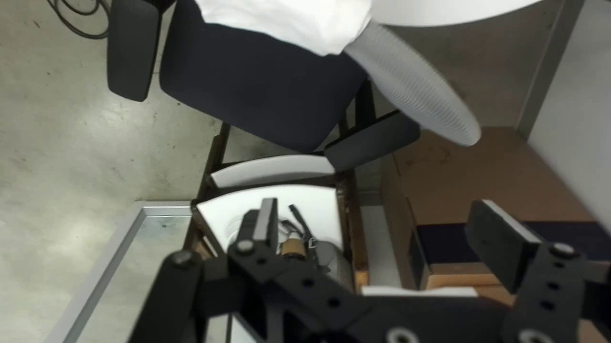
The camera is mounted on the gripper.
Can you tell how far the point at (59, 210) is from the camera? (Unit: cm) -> Roughly 219.5 cm
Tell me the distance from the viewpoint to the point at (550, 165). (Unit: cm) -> Roughly 129.5 cm
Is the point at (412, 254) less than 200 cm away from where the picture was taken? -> Yes
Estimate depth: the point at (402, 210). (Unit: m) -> Roughly 1.303 m
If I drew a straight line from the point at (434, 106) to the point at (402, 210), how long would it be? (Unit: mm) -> Roughly 1008 mm
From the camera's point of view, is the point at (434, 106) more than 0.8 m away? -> No
